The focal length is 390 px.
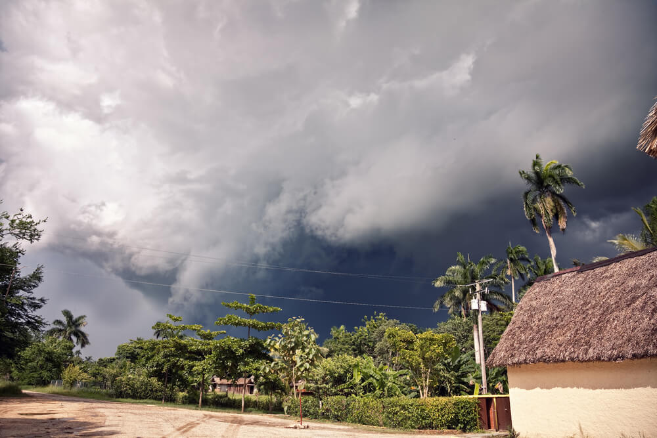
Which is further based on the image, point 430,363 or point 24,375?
point 24,375

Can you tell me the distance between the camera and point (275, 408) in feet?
122

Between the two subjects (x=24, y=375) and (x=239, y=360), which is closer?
(x=239, y=360)

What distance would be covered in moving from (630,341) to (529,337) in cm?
412

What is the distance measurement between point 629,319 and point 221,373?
97.8 feet

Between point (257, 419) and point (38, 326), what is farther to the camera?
point (38, 326)

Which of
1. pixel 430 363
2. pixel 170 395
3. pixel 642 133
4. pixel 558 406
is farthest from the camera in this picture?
pixel 170 395

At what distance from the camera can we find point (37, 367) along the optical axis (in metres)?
45.3

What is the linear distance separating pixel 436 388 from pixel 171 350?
2364 cm

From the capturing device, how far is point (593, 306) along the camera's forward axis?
49.9ft

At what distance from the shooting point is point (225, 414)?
95.1 feet

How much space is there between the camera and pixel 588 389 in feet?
44.4

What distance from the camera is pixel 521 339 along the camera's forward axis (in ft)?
54.4

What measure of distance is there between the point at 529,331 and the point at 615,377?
3987mm

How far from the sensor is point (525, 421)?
15508mm

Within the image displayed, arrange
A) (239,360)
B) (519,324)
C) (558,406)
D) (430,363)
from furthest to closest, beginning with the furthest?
(239,360) > (430,363) > (519,324) > (558,406)

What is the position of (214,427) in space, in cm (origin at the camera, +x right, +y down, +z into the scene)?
(-554, 1011, 1889)

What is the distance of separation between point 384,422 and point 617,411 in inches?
478

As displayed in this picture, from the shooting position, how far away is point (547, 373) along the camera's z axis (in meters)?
14.9

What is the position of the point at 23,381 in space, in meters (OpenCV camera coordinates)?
(-36.14, 19.29, 46.06)

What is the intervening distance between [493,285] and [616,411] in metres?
27.9

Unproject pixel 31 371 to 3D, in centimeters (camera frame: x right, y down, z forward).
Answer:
(-3463, 1776, 4531)

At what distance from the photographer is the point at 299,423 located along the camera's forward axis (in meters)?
22.8
